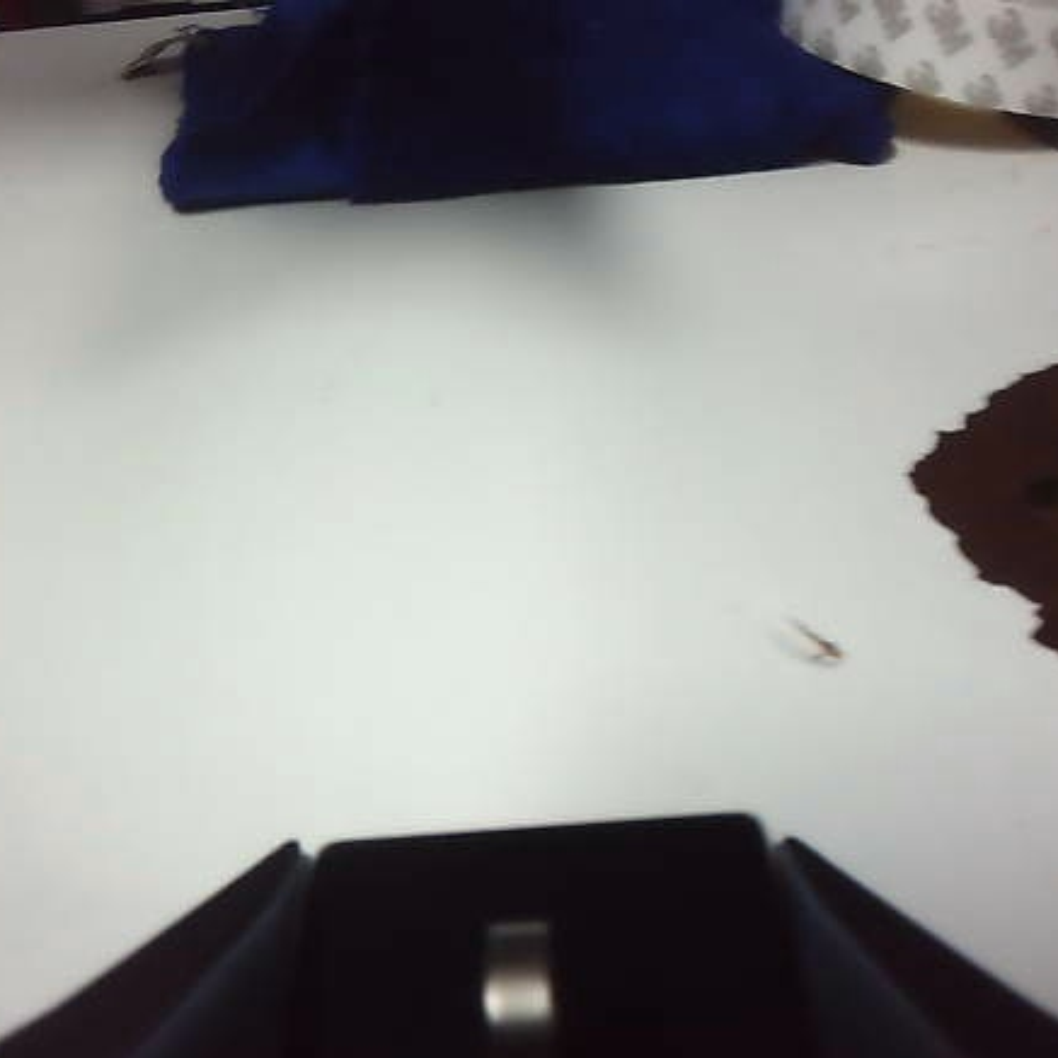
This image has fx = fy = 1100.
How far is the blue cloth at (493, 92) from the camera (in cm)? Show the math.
Physical size: about 21.4 cm
Edges: (186, 107), (856, 76)
Size in pixels = sqrt((856 - 186)^2 + (107 - 76)^2) = 671 px
Depth = focal length * physical size / size in pixels = 1100 * 21.4 / 671 = 35.1 cm
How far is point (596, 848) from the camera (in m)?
0.12
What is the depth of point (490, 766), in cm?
16.4
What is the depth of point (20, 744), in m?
0.17
